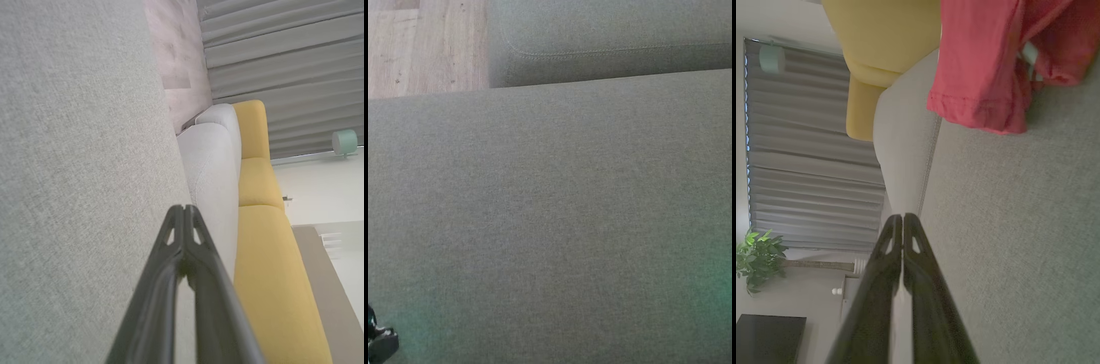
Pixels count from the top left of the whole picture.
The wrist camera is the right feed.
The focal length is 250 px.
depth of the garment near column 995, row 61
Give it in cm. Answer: 15
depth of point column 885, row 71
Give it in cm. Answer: 156
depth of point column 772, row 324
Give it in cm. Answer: 240
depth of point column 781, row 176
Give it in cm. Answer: 355
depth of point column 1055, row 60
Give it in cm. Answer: 15
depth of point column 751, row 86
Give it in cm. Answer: 317
